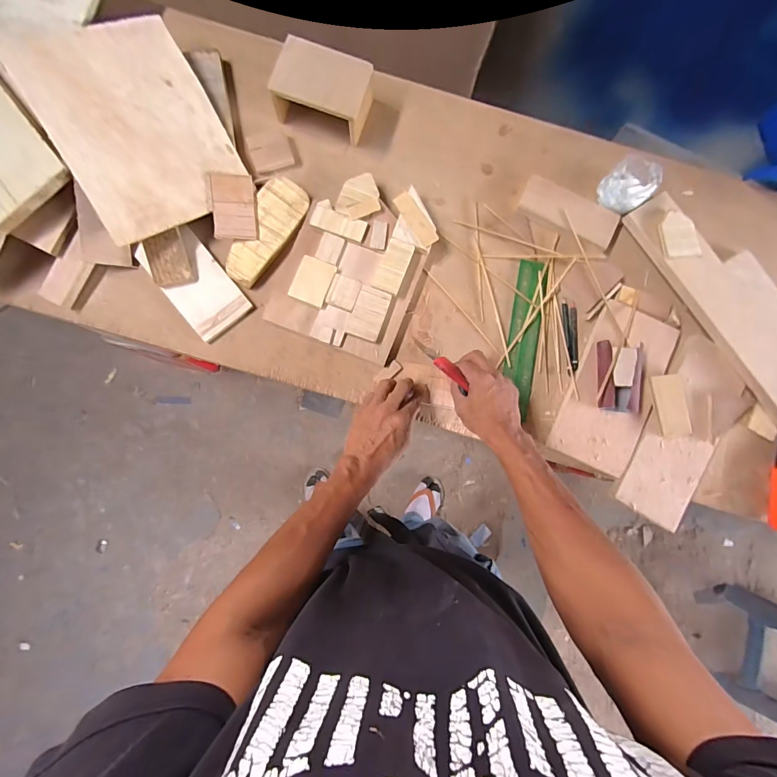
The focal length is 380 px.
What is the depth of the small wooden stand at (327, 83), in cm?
57.3
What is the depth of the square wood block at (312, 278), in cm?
55.3
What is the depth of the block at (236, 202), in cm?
55.7
